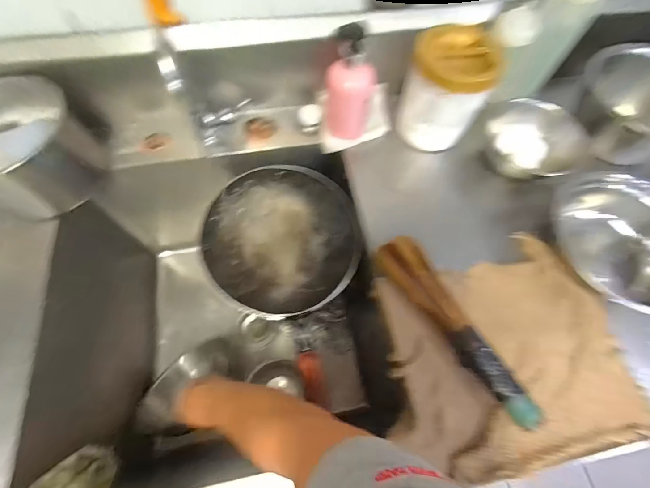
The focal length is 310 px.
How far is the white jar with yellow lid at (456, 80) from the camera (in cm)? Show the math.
Edges: (467, 25), (433, 152)
True size ≈ 23.6 cm
Size in pixels = sqrt((467 - 433)^2 + (152 - 25)^2) = 131 px
Depth = focal length * true size / size in pixels = 310 * 23.6 / 131 = 55.8 cm
